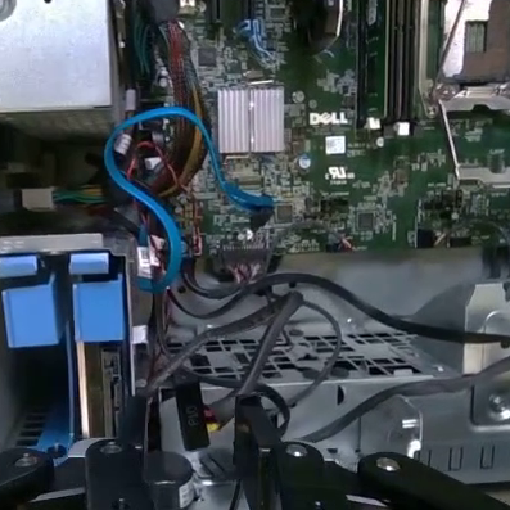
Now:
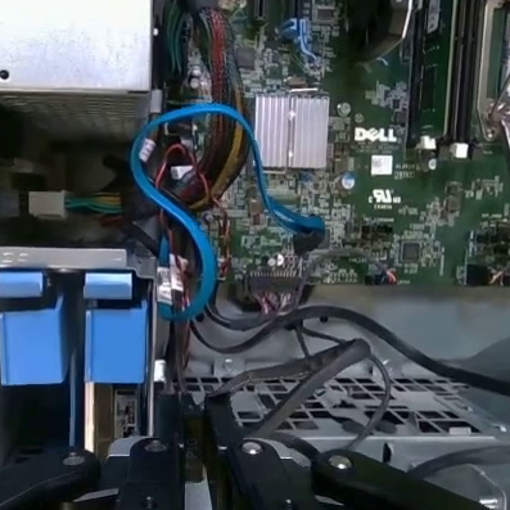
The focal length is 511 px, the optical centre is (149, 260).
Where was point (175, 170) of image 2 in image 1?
[148, 161]
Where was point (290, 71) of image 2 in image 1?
[249, 65]
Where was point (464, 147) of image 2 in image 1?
[406, 125]
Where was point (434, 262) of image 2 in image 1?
[387, 229]
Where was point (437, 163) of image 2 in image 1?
[384, 141]
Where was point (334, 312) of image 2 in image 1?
[300, 278]
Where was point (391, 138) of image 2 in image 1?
[342, 120]
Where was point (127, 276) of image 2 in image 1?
[104, 255]
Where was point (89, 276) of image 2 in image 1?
[73, 257]
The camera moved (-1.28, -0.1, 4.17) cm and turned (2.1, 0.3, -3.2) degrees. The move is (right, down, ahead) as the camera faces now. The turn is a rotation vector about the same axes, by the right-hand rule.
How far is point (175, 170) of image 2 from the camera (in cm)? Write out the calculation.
Same point in image 1: (148, 161)
Lens distortion: small
With the camera's turn undone = (148, 161) rotated by (-2.1, -0.3, 3.2) degrees = (150, 180)
Shift in x = 150 - 175 = -25 px
Pixels from centre = 150 - 149 = 1 px
Depth = (focal length * move right - pixels from centre * move ahead) / shift = (511 * (-1.28) - 1 * 4.17) / (-25) = (-654.08 - 4.17) / (-25) = -658.25 / (-25) = 26.3 cm
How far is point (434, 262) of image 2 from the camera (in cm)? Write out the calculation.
Same point in image 1: (387, 229)
Lens distortion: small
With the camera's turn undone = (387, 229) rotated by (-2.1, -0.3, 3.2) degrees = (384, 261)
Shift in x = 384 - 434 = -50 px
Pixels from centre = 384 - 149 = 235 px
Depth = (focal length * move right - pixels from centre * move ahead) / shift = (511 * (-1.28) - 235 * 4.17) / (-50) = (-654.08 - 979.95) / (-50) = -1634.03 / (-50) = 32.7 cm
